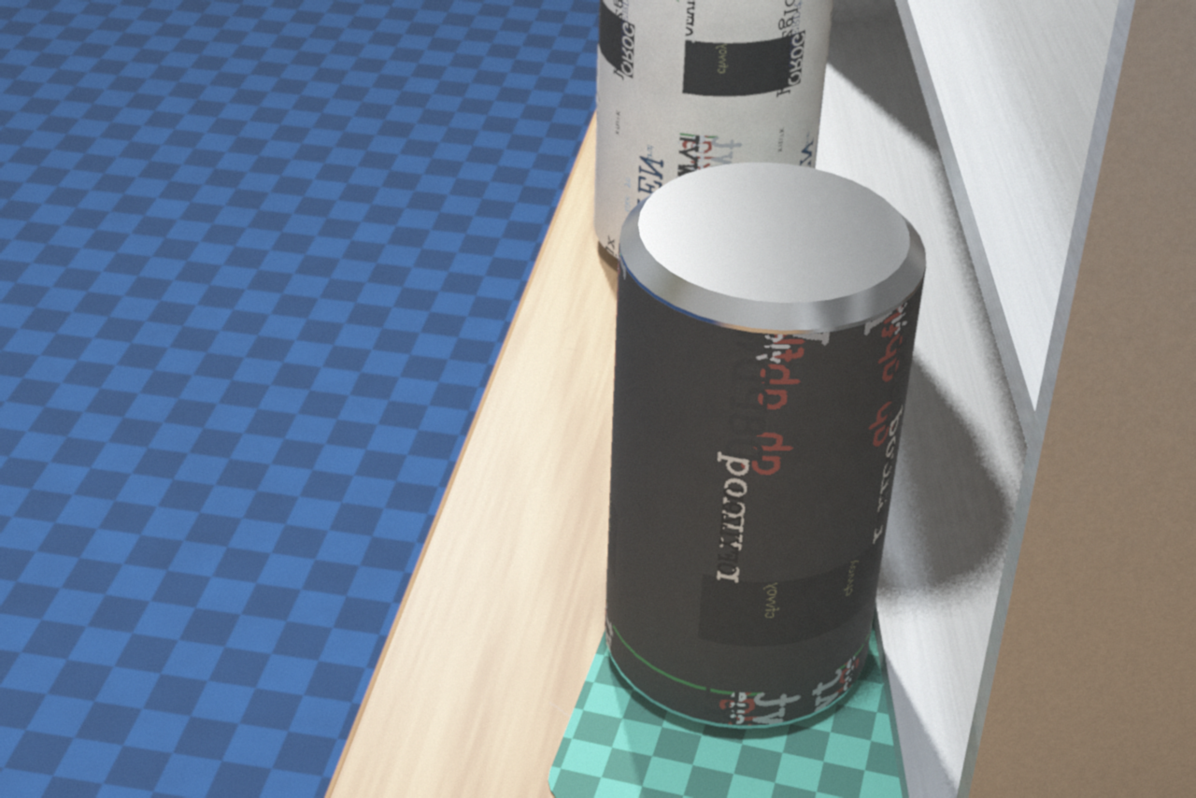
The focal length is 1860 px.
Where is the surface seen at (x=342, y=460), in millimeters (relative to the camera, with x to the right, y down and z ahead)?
(-256, 61, 1864)

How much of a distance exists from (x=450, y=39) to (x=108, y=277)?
731 mm

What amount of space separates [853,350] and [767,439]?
0.087ft

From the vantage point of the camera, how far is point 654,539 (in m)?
0.420

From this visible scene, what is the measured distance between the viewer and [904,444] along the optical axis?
1.734ft

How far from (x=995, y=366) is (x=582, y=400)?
12.5cm

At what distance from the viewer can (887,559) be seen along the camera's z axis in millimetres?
488

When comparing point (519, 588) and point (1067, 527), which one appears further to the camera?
point (519, 588)

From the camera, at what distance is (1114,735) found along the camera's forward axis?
0.347m

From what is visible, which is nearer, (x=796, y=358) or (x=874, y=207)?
(x=796, y=358)

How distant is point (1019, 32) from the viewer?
0.435 m

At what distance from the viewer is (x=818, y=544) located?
1.349ft

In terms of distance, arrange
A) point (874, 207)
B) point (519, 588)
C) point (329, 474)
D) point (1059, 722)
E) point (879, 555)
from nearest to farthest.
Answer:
point (1059, 722), point (874, 207), point (879, 555), point (519, 588), point (329, 474)

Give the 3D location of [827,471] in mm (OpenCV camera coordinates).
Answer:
(49, 16, 399)

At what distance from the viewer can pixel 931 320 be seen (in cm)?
58.1

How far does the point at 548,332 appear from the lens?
58.3 centimetres

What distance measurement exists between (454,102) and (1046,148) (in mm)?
2150
